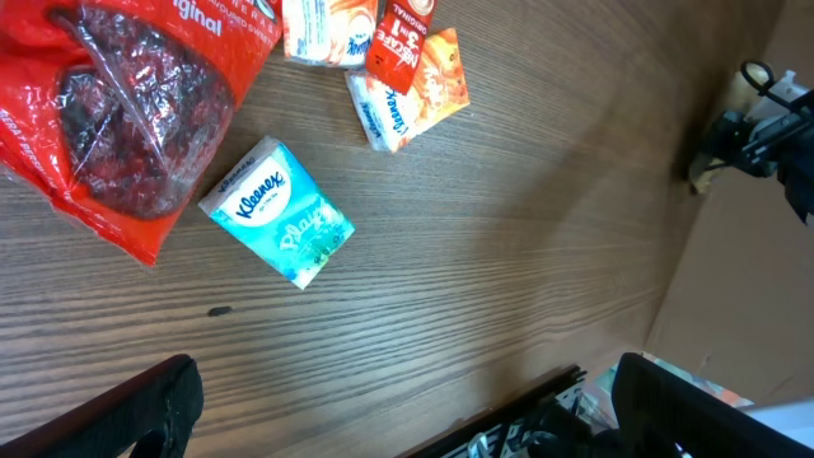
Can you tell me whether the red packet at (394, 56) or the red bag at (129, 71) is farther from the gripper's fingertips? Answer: the red packet
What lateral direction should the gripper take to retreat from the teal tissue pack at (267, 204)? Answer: right
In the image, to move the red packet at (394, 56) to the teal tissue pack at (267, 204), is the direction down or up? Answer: down
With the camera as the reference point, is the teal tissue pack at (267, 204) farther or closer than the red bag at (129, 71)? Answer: farther
